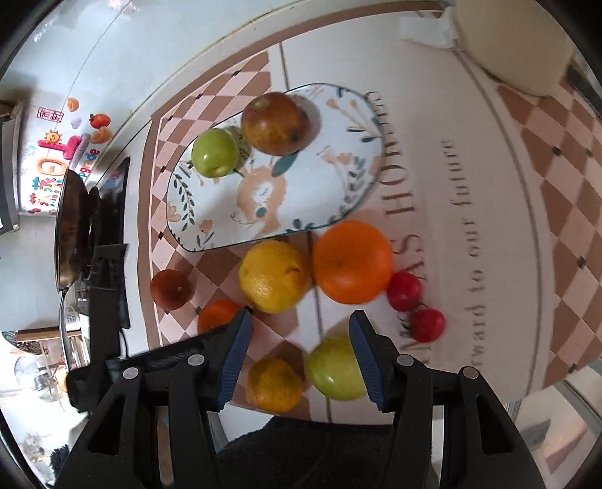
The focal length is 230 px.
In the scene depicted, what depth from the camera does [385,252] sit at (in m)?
0.159

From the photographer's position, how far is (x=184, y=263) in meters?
0.298

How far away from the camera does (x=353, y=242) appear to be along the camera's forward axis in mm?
162

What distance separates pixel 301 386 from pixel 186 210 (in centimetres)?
25.6

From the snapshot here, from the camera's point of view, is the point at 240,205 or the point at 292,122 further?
the point at 240,205

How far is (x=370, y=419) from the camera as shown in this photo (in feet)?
0.618

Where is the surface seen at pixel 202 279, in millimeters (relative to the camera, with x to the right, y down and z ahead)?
(-125, 31, 281)

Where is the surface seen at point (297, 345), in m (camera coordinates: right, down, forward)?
(-0.002, 0.092, 0.224)

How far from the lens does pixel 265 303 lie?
0.180 m

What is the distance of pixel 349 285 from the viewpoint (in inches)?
6.26

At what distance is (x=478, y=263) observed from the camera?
15.7 cm

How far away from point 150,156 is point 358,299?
17.95 inches

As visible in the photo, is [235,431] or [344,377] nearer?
[344,377]

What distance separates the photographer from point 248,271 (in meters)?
0.181

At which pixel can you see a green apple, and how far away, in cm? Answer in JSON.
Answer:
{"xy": [215, 152], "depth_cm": 21.1}

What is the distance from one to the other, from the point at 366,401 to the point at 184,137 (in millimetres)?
447

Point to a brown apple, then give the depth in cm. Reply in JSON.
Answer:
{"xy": [275, 123], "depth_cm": 17.4}

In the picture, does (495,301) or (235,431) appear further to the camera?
(235,431)
